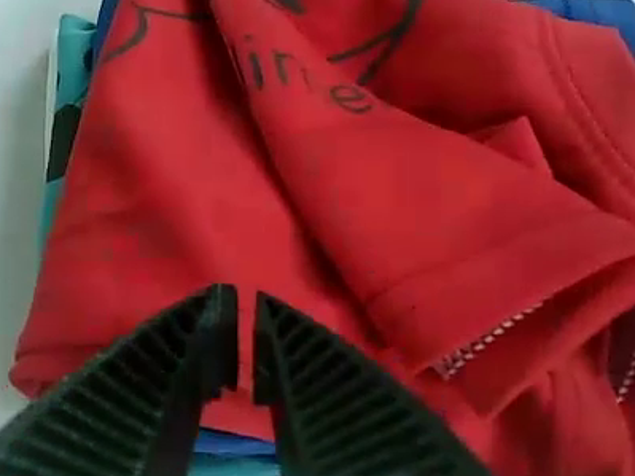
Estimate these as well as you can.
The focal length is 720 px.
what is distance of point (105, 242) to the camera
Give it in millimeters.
181 millimeters.
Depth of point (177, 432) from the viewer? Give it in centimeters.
10.6 centimeters.
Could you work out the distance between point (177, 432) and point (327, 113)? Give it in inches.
4.4 inches.
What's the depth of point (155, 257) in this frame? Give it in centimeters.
17.8 centimeters.
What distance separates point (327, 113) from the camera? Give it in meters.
0.195 meters.
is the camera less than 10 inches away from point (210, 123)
Yes.
